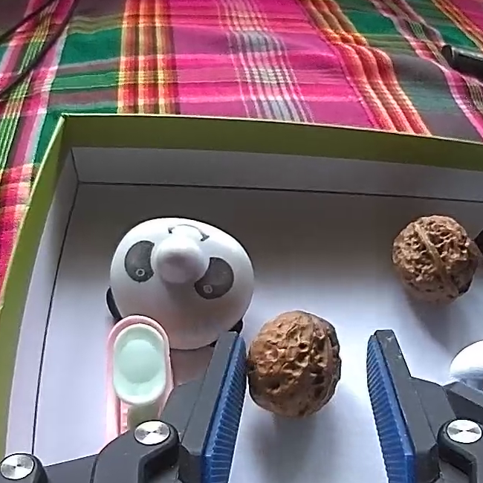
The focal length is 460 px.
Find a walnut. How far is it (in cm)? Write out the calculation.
Pixel: (295, 361)
Endpoints: (293, 310), (293, 417)
Span in the image = 417 - 310 = 107 px
Actual span ~ 2.9 cm
Depth = focal length * actual span / span in the image = 460 * 2.9 / 107 = 12.5 cm
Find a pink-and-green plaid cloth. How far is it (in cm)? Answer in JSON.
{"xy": [332, 46], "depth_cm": 26.9}
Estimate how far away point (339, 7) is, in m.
0.32
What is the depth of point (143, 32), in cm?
24.3
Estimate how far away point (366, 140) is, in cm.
17.1
